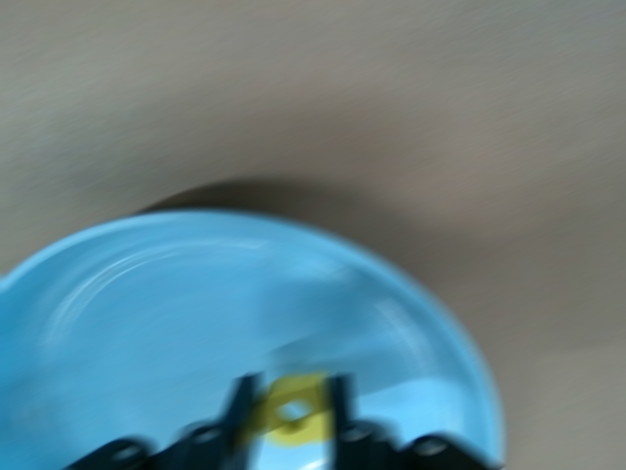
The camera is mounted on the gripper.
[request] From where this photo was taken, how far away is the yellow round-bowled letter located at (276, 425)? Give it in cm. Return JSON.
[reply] {"value_cm": 14.2}
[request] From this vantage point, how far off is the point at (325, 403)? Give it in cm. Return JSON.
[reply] {"value_cm": 14.2}
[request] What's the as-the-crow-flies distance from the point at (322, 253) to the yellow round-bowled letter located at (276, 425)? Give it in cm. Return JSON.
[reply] {"value_cm": 5.8}
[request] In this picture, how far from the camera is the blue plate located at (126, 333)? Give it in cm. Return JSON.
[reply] {"value_cm": 16.5}
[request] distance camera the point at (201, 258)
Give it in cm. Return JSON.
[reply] {"value_cm": 15.1}
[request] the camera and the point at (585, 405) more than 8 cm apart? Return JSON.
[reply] {"value": true}
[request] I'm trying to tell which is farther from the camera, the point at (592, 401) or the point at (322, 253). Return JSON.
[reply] {"value": "point at (592, 401)"}
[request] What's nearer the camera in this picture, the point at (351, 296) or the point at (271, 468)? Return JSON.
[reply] {"value": "point at (351, 296)"}
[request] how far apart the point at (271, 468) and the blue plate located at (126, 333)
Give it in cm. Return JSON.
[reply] {"value_cm": 8.6}
